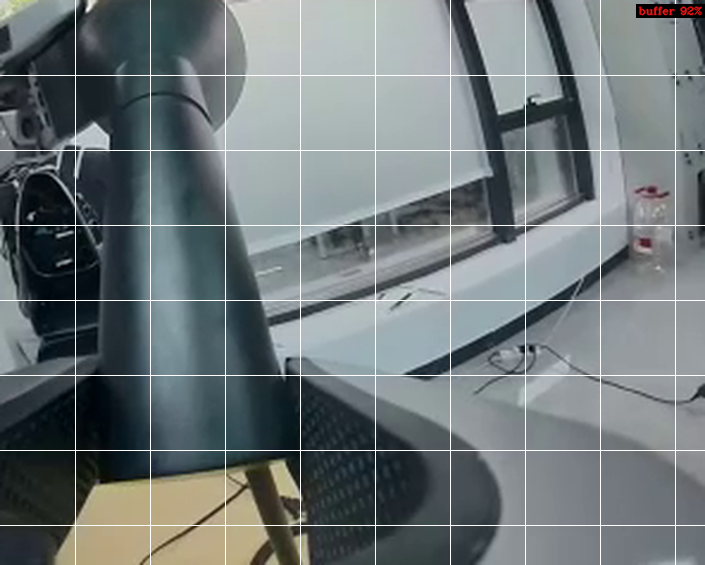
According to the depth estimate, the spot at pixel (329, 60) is 1.6 meters from the camera.
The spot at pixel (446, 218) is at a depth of 2.2 meters.
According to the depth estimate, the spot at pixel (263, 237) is 1.7 meters from the camera.
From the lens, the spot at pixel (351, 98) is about 1.7 meters away.
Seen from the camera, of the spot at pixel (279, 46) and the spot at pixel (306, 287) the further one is the spot at pixel (306, 287).
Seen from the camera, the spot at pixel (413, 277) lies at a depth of 2.1 meters.
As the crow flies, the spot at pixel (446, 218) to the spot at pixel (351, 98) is 0.9 meters.
